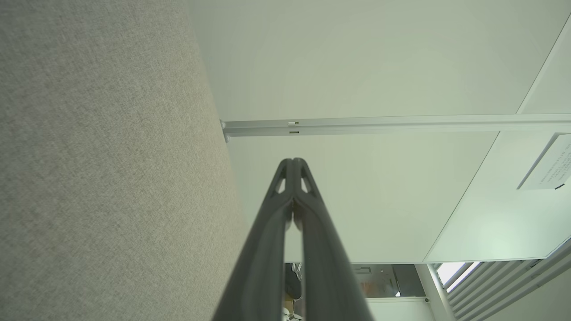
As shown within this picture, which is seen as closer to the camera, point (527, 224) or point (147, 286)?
point (147, 286)

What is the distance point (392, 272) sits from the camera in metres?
3.505

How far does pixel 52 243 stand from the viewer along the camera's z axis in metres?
0.115

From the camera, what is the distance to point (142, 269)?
0.181m

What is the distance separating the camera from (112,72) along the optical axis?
157 millimetres

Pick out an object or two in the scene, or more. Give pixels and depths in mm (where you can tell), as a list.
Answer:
- grey fabric-covered desk (98, 169): 145 mm
- white notice (546, 166)
- silver rail (379, 125): 711 mm
- pale wall panel (357, 67): 608 mm

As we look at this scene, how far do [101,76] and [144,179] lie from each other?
0.088 meters

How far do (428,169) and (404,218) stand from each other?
0.296 meters

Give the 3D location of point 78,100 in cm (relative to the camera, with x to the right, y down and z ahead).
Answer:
(-13.1, -3.4, 13.1)

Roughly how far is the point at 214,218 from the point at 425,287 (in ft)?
13.328

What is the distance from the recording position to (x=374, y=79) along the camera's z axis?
0.624 metres

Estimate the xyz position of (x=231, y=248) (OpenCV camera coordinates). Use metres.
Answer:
(-0.103, 0.178, 0.406)

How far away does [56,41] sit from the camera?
11.8cm

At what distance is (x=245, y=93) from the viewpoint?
66.7cm

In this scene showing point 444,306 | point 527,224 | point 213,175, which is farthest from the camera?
point 444,306

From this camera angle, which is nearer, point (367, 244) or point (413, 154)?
point (413, 154)

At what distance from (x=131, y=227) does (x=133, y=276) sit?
0.040 meters

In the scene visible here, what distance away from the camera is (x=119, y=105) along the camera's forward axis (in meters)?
0.163
